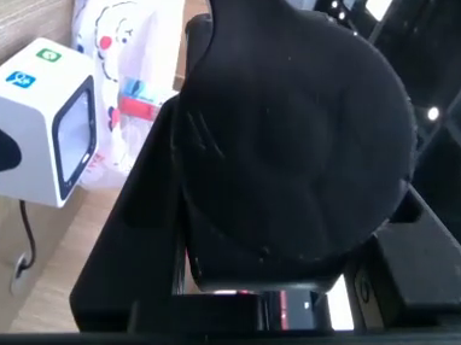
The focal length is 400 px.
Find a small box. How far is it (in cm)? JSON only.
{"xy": [34, 93], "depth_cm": 28.6}
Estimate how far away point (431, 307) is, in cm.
6.6
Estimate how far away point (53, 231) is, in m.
0.60
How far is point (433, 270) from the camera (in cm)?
7.2
